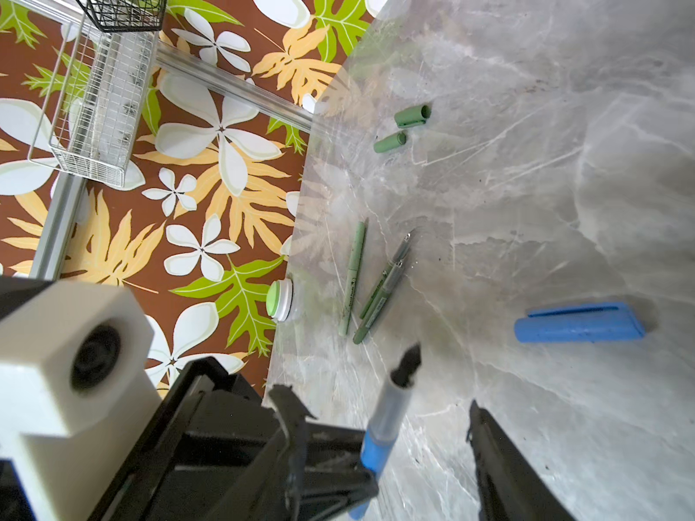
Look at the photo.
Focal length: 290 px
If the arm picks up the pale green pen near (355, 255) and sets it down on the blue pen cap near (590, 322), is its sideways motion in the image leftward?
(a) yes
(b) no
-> b
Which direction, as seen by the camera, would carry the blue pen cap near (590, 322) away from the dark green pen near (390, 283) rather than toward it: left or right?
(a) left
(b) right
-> b
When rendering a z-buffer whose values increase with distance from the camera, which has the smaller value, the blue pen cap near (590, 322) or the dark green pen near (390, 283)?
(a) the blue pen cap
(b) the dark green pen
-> a
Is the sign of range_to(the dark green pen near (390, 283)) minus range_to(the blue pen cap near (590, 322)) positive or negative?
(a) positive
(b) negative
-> a
